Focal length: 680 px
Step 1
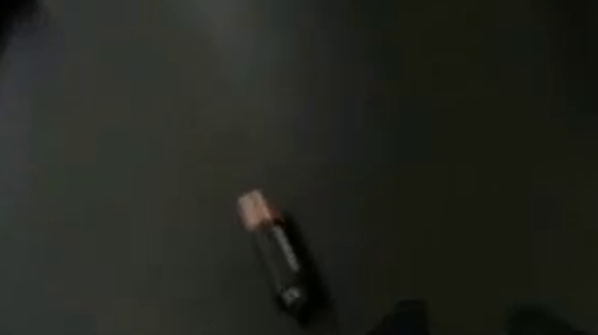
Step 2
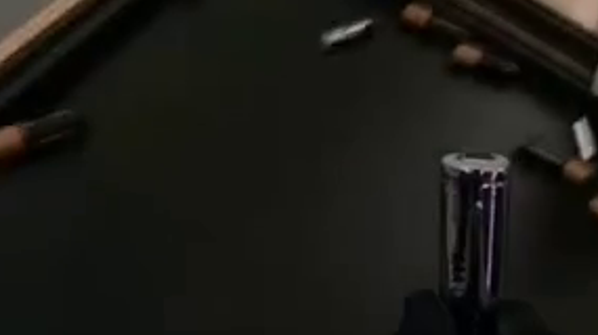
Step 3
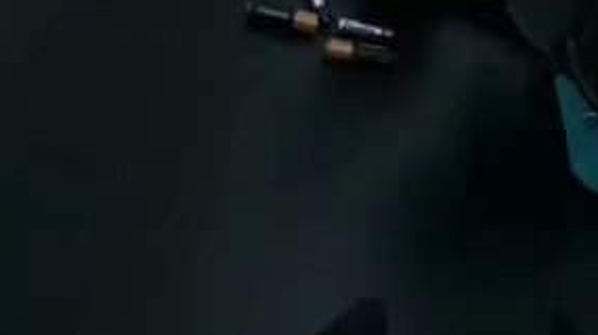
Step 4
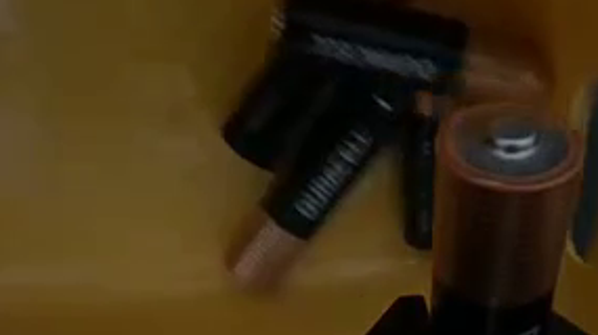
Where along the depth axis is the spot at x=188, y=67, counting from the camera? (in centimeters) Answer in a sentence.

The camera sees the spot at x=188, y=67 at a depth of 14.3 centimetres.

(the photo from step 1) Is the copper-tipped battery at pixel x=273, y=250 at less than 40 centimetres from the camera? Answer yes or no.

yes

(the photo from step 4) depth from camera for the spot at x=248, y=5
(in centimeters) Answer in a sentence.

The spot at x=248, y=5 has a depth from the camera of 13.8 centimetres.

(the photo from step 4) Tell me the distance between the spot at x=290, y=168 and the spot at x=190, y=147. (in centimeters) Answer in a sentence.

In the real scene, the spot at x=290, y=168 and the spot at x=190, y=147 are separated by 2.3 centimetres, point to point.

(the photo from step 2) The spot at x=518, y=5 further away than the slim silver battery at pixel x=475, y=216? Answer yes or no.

yes

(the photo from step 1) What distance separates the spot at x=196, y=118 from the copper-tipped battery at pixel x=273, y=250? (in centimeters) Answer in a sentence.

The copper-tipped battery at pixel x=273, y=250 lies at a distance from the spot at x=196, y=118 of about 10.7 centimetres.

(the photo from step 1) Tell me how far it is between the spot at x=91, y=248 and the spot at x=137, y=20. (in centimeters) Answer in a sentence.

The distance of the spot at x=91, y=248 from the spot at x=137, y=20 is about 15.7 centimetres.

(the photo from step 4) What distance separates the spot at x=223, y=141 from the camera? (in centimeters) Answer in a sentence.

Seen from the camera, the spot at x=223, y=141 lies at a depth of 14.8 centimetres.

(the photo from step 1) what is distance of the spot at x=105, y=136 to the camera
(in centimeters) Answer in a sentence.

As far as I can tell, the spot at x=105, y=136 is 35.1 centimetres from the camera.

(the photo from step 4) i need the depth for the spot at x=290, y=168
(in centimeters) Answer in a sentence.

The z-distance from the camera to the spot at x=290, y=168 is 14.0 centimetres.

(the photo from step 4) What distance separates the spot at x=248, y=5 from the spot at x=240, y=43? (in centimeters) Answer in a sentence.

The actual distance between the spot at x=248, y=5 and the spot at x=240, y=43 is close to 0.8 centimetres.

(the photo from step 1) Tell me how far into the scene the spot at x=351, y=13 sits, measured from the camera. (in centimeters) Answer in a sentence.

The spot at x=351, y=13 lies at roughly 31.4 centimetres from the camera.

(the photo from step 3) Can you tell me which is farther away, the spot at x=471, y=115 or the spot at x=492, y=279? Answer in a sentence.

Of the spot at x=471, y=115 and the spot at x=492, y=279, the more distant from the viewpoint is the spot at x=471, y=115.

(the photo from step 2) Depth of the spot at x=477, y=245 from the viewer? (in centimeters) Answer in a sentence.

The range from the camera to the spot at x=477, y=245 is 9.6 centimetres.

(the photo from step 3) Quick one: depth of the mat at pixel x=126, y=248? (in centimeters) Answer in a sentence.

The distance from the camera to the mat at pixel x=126, y=248 is 38.8 centimetres.

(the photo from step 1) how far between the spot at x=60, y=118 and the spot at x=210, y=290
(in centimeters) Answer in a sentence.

The segment joining the spot at x=60, y=118 and the spot at x=210, y=290 has a length of 17.5 centimetres.

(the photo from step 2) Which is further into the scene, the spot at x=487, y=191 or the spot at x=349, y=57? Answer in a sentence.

Of the spot at x=487, y=191 and the spot at x=349, y=57, the more distant from the viewpoint is the spot at x=349, y=57.

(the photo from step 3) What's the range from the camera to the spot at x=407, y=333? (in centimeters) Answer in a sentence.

The spot at x=407, y=333 appears at a camera distance of 38.4 centimetres.

